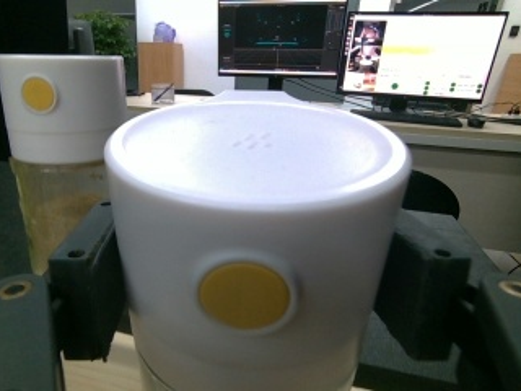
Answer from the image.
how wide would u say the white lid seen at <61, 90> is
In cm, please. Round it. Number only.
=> 5
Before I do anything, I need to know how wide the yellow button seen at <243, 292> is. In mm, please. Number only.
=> 15
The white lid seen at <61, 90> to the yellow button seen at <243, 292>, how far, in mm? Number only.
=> 132
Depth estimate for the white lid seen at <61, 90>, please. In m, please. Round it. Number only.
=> 0.15
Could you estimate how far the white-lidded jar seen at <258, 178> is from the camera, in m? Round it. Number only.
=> 0.06
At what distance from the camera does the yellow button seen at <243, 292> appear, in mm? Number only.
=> 59
